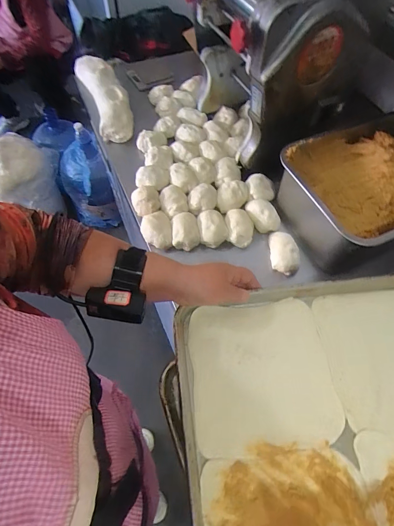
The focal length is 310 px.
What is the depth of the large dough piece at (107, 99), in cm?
87.8
